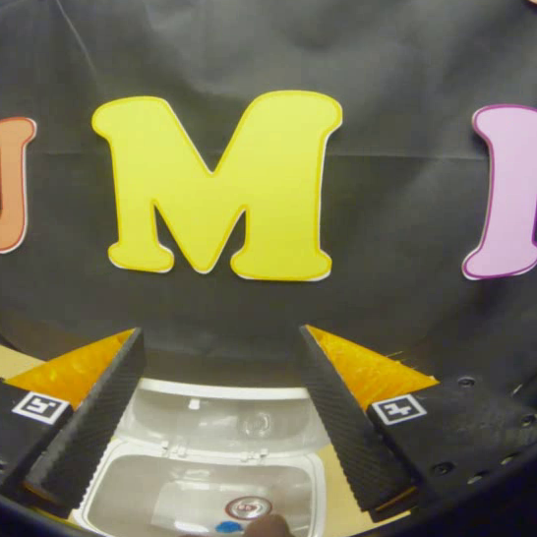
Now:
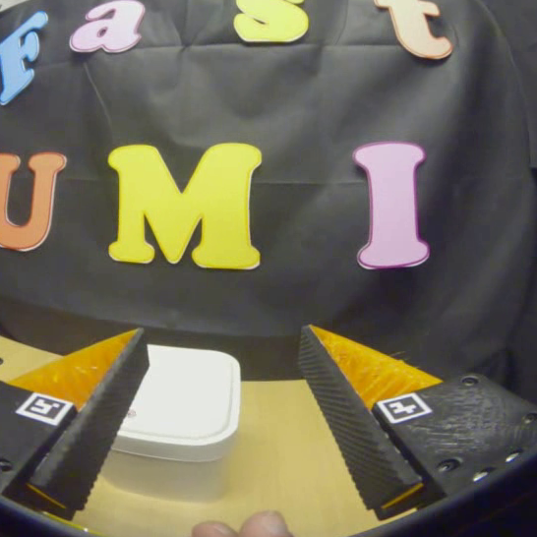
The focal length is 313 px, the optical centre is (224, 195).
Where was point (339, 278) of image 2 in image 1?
[436, 293]
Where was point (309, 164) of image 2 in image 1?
[408, 127]
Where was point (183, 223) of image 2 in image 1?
[216, 216]
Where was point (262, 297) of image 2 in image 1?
[329, 319]
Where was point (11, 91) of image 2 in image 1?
out of view
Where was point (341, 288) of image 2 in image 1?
[436, 306]
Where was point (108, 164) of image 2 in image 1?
[94, 129]
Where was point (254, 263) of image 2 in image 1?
[322, 272]
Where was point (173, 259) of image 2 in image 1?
[202, 267]
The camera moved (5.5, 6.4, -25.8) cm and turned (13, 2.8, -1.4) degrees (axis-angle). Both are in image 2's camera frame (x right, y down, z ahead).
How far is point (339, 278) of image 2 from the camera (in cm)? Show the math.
Match in image 1: (436, 293)
Lens distortion: too large to triangulate
Estimated depth: about 60.5 cm
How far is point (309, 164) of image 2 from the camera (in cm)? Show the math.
Match in image 1: (408, 127)
Lens distortion: too large to triangulate
Estimated depth: about 64.5 cm
